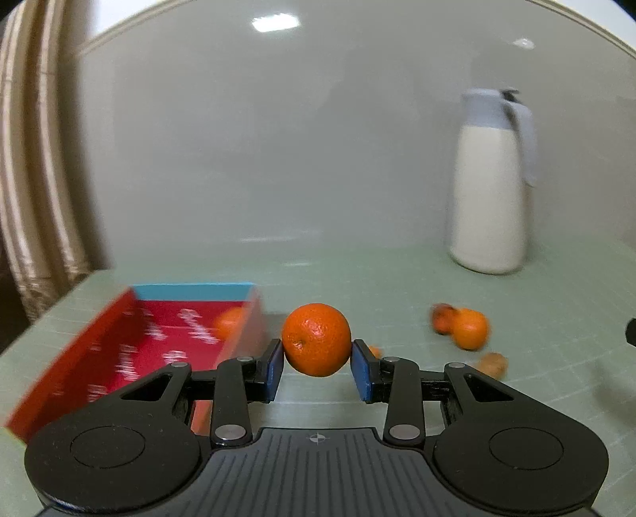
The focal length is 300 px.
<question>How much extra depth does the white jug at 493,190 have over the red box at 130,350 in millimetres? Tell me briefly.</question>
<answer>About 49 mm further away.</answer>
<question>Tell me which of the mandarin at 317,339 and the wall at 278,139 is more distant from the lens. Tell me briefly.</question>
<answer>I think the wall.</answer>
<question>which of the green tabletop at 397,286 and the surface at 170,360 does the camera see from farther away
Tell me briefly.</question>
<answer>My answer is the green tabletop at 397,286.</answer>
